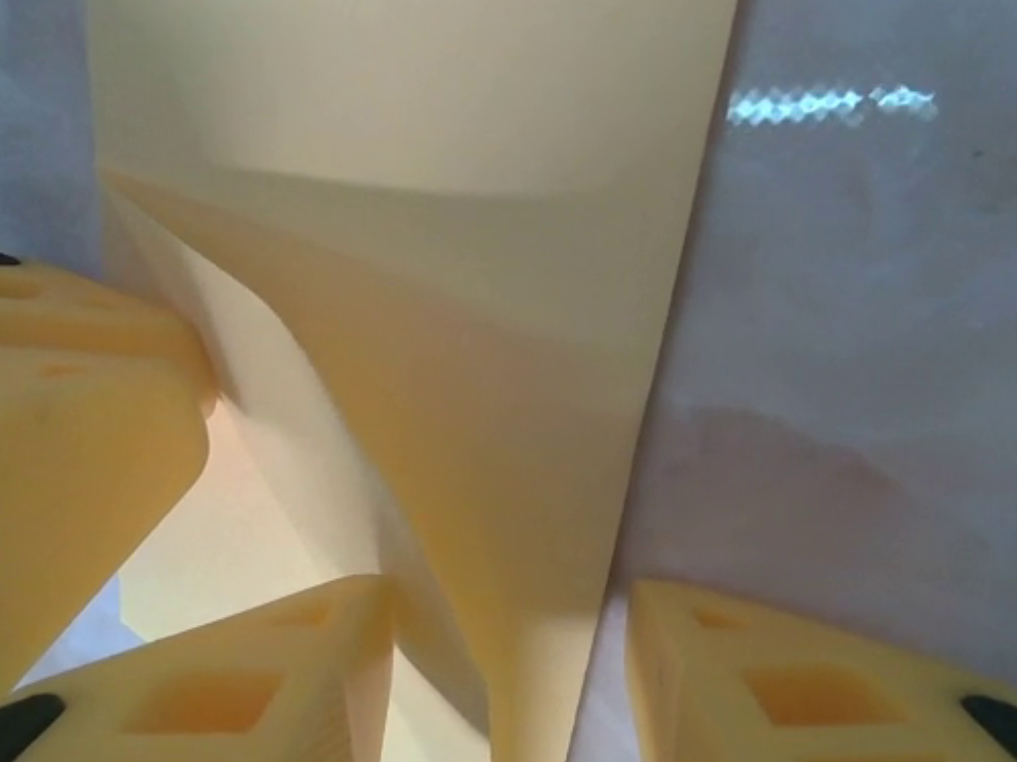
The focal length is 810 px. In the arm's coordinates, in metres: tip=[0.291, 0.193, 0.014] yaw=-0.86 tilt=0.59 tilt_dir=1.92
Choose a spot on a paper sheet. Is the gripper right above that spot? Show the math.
Paper sheet: pixel (408, 51)
Going straight down, the gripper lands at: (529, 599)
Gap right in the image ~ -0.015 m
Gap up in the image ~ 0.063 m
Image right, in the arm's axes = (cos(yaw), sin(yaw)) = (cos(-0.86), sin(-0.86)) = (0.652, -0.758)
Image up, in the arm's axes = (-sin(yaw), cos(yaw)) = (0.758, 0.652)
Move = gap right * image right + gap up * image up = -0.015 * (0.652, -0.758) + 0.063 * (0.758, 0.652) = (0.038, 0.052) m
Target = tip + move = (0.291, 0.193) + (0.038, 0.052) = (0.329, 0.245) m
Length of the move = sqrt(0.038**2 + 0.052**2) = 0.064 m
Lined up (within 0.02 m)? 0.064 >= 0.02, so no
